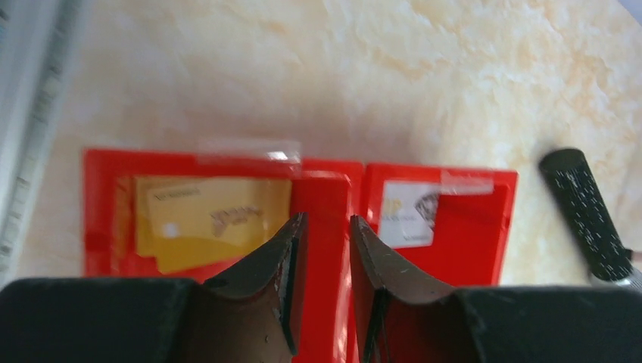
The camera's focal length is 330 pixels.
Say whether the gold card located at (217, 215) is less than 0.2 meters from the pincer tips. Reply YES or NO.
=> YES
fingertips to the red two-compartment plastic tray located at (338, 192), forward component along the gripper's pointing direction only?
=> 2.5 centimeters
